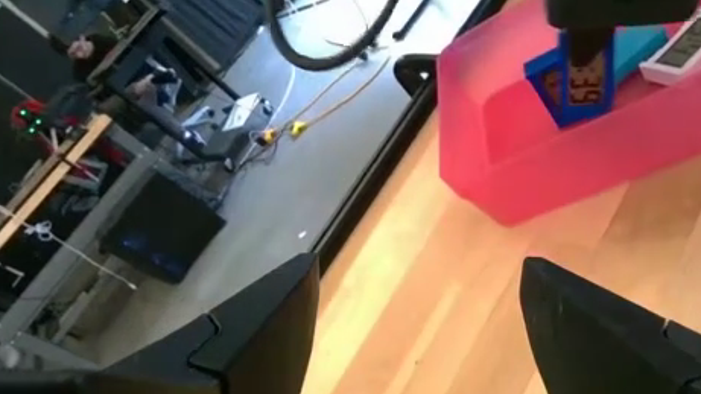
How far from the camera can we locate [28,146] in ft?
10.898

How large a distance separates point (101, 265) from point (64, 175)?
21.09 inches

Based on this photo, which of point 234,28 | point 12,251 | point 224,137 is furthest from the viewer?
point 234,28

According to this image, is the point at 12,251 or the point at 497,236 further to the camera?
the point at 12,251

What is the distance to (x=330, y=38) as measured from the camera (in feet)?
11.453

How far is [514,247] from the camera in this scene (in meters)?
0.350

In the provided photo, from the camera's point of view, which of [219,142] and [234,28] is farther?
[234,28]

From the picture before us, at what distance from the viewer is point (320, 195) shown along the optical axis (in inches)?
93.08

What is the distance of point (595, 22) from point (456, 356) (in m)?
0.222

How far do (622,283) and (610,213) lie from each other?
0.171 ft

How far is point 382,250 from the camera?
447 millimetres

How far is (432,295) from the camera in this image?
375 mm

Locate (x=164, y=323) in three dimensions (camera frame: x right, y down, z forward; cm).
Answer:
(-97.1, 66.2, 263.2)

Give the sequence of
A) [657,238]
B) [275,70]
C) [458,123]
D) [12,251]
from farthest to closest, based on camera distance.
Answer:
[275,70], [12,251], [458,123], [657,238]

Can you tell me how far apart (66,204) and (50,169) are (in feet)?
0.735

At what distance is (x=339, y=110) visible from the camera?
2792 millimetres

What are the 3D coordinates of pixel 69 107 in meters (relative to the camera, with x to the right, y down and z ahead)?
(-1.695, -0.543, 3.024)

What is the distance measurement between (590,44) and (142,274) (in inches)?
123.40

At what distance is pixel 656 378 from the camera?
61 mm

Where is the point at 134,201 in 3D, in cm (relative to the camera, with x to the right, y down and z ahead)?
(-114.9, 2.3, 267.4)

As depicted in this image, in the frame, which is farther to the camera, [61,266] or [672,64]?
[61,266]

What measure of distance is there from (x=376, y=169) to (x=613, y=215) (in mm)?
244

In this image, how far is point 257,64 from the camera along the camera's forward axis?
436.2 centimetres
